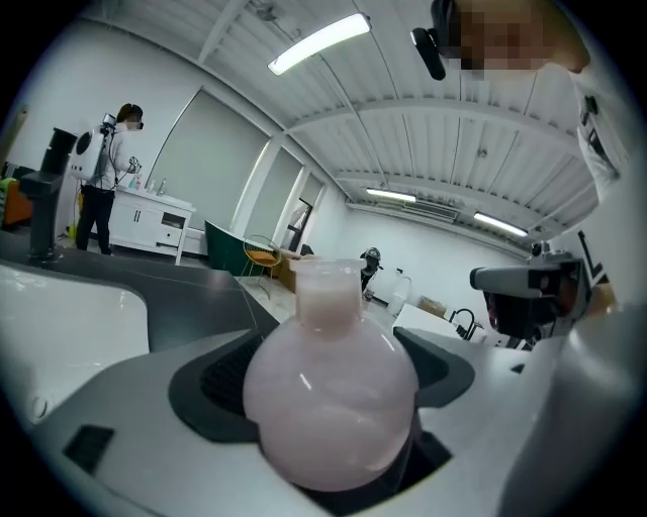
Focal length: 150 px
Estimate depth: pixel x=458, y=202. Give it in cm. approximately 253.6 centimeters
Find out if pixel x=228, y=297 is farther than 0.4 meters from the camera nope
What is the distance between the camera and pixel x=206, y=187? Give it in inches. approximately 73.3 inches
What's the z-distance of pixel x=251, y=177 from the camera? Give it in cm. approximately 233.8 centimeters
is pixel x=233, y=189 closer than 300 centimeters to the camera yep
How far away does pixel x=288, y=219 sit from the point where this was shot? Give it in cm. approximately 316.9 centimeters
